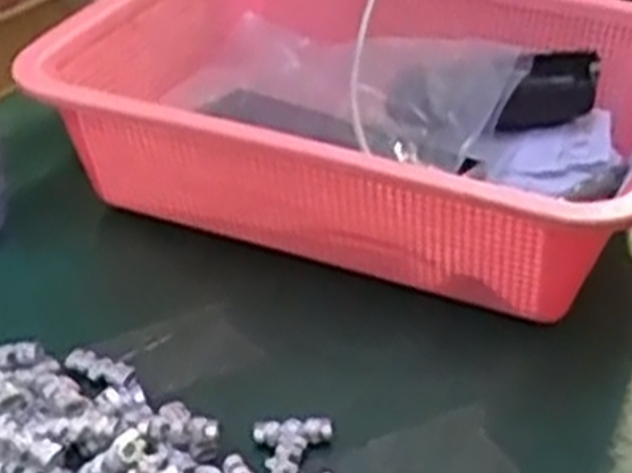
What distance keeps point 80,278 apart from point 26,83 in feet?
0.298

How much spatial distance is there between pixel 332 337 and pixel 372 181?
7.6cm

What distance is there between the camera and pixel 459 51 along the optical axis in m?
0.538

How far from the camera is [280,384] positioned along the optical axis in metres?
0.445

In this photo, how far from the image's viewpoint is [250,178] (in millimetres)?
476

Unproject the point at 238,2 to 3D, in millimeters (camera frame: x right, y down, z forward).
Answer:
(-44, -134, 628)

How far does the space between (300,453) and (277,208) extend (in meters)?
0.123

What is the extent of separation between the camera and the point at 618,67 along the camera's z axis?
1.830ft

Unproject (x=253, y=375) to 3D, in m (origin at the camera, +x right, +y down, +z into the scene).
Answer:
(-0.026, 0.058, 0.450)

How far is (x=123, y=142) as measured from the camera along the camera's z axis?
497 millimetres

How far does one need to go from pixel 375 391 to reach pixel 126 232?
0.160 m

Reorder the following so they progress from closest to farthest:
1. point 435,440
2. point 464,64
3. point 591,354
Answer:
point 435,440 < point 591,354 < point 464,64

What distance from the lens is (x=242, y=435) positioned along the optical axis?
1.352ft

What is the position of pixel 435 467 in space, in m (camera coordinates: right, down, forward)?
(0.045, 0.087, 0.405)

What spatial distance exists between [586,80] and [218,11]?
0.216 metres

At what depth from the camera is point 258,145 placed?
1.495 ft

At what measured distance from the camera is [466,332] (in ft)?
1.560

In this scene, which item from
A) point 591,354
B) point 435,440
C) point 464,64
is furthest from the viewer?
point 464,64

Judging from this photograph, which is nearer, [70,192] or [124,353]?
[124,353]

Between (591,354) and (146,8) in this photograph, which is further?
(146,8)

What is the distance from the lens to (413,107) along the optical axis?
0.531 metres

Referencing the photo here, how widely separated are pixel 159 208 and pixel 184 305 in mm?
55

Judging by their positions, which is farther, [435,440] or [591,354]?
[591,354]
